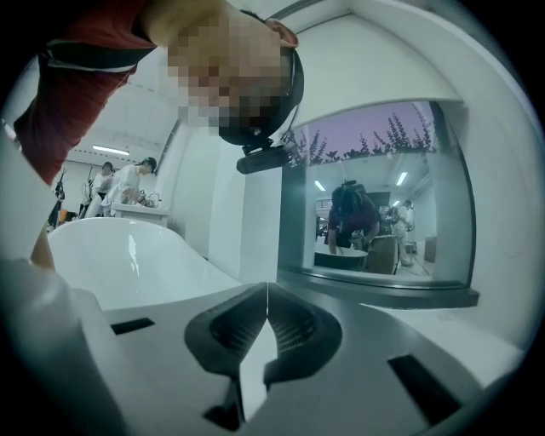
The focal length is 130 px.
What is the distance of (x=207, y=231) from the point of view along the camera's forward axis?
83.5 centimetres

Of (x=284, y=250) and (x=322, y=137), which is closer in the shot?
(x=322, y=137)

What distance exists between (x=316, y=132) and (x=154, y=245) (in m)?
1.084

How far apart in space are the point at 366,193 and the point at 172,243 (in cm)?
99.0

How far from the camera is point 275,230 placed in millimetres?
499

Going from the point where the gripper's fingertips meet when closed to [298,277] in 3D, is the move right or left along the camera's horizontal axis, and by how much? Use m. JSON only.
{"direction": "right", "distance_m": 0.128}

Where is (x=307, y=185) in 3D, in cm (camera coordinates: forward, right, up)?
(67.3, 20.2, 18.6)

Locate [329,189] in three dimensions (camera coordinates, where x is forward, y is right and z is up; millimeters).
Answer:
(592, 292, 147)

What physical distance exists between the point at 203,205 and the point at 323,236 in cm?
84.4

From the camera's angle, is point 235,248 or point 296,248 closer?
point 235,248

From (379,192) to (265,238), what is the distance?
0.511 meters

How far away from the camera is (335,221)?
1.895ft

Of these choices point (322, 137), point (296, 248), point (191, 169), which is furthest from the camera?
point (191, 169)

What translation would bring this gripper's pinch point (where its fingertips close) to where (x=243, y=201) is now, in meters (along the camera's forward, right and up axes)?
(0.270, -0.073, 0.106)

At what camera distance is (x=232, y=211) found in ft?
1.333

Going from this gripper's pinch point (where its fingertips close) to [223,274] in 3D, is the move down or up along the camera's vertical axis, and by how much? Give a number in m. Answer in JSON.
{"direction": "down", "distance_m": 0.109}

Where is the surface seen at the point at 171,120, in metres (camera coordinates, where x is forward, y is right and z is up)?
(1.750, -1.930, 1.925)

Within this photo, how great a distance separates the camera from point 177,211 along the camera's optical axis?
136.8cm

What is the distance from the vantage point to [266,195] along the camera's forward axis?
0.458m

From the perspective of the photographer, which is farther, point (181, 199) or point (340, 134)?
point (181, 199)

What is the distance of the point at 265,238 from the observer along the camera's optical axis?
1.481 ft

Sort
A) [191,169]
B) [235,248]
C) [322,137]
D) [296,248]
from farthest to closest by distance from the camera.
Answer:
1. [191,169]
2. [296,248]
3. [322,137]
4. [235,248]

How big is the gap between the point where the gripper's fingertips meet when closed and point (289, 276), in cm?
48.9

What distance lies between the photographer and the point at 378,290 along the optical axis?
0.337m

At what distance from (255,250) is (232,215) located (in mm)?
141

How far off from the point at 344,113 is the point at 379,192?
347mm

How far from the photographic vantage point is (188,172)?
127.0 cm
